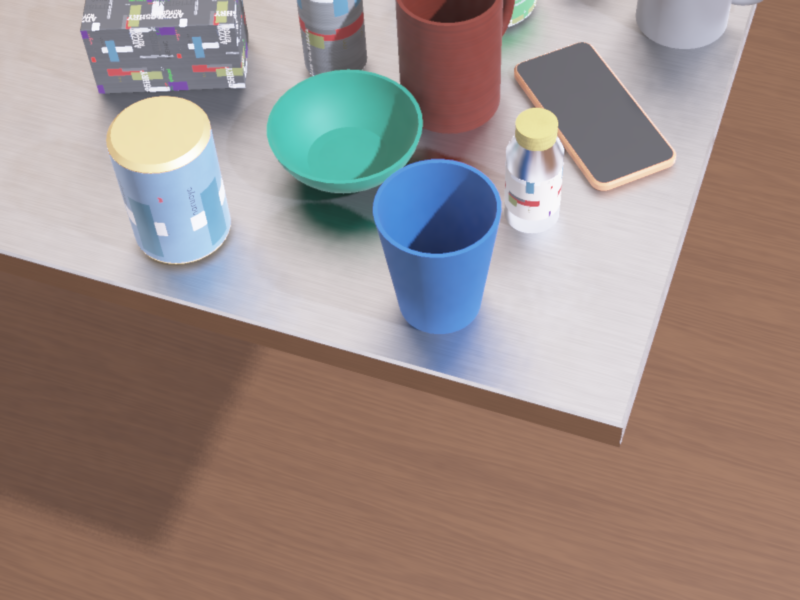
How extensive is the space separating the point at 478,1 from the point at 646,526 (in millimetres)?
761

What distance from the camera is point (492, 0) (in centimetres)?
106.3

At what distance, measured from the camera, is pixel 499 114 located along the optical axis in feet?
3.64

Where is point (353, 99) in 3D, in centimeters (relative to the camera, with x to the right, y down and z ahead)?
(-3.7, -16.2, 110.0)

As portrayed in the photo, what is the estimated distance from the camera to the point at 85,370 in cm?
176.9

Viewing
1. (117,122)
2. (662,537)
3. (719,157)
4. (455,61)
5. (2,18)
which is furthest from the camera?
(719,157)

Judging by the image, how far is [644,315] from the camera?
3.232 feet

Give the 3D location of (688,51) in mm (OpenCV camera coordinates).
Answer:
(242, -209, 1145)

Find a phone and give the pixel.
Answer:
[595, 116]

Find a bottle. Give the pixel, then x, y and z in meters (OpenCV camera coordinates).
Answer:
(533,172), at (0.096, -0.092, 0.980)

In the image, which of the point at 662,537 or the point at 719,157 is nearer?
the point at 662,537

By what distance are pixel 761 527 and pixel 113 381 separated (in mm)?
824

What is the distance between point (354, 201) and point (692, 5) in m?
0.32

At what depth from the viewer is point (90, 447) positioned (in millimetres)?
1699

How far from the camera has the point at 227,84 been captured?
1.14 metres

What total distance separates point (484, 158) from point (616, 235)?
127 mm

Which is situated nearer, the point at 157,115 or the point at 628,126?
the point at 157,115

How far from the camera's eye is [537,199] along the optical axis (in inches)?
39.51

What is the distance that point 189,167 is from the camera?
953 millimetres
